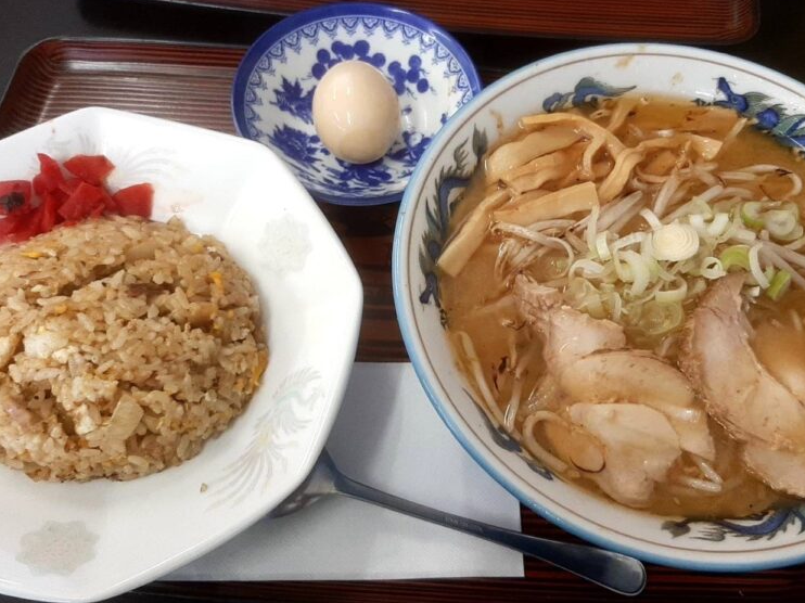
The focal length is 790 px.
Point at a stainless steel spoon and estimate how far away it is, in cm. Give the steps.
Pixel: (531, 546)
Opposite edges: (304, 482), (644, 578)
Apparent size = √((644 − 304)² + (578 − 482)²) = 353 px
Physical size ≈ 12.3 cm
Distance from the camera = focal length × physical size / apparent size = 790 × 12.3 / 353 = 27.5 cm
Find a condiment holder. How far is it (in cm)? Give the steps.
Pixel: (332, 45)
Opposite edges: (232, 110), (476, 72)
Apparent size = √((476 − 232)² + (110 − 72)²) = 247 px
Physical size ≈ 12.5 cm
Distance from the camera = focal length × physical size / apparent size = 790 × 12.5 / 247 = 40.0 cm
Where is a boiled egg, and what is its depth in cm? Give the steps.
Pixel: (356, 112)
Opposite edges: (344, 62), (367, 163)
Apparent size = √((367 − 344)² + (163 − 62)²) = 104 px
Physical size ≈ 4.9 cm
Distance from the camera = focal length × physical size / apparent size = 790 × 4.9 / 104 = 37.2 cm
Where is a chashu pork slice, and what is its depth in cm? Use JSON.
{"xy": [754, 397], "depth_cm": 28.2}
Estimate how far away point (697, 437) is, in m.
0.275
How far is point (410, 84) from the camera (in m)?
0.410
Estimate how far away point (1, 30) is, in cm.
40.7
